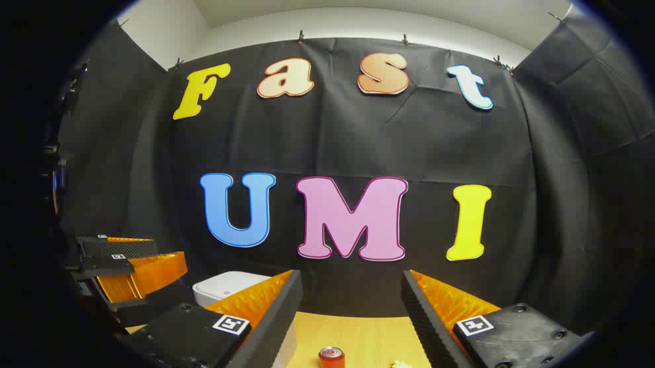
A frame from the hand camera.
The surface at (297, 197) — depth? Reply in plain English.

I'd say 609 mm.

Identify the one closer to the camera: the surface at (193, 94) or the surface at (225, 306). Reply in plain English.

The surface at (225, 306) is nearer.

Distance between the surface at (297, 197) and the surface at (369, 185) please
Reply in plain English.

About 209 mm, straight-line.

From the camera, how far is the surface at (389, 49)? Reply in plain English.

That's 624 mm.

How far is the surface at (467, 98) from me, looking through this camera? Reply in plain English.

Maybe 559 mm.

